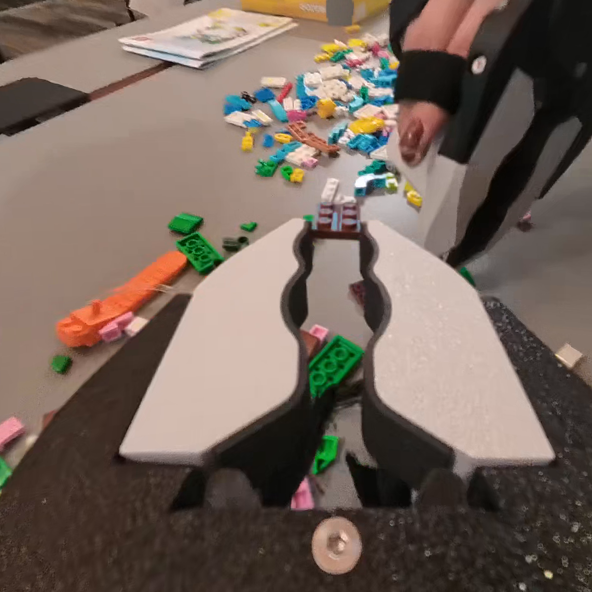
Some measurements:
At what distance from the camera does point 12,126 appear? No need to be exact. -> 15 in.
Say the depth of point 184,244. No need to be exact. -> 10 in.
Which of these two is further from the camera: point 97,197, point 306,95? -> Point 306,95.
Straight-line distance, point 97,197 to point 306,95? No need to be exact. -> 8 in.
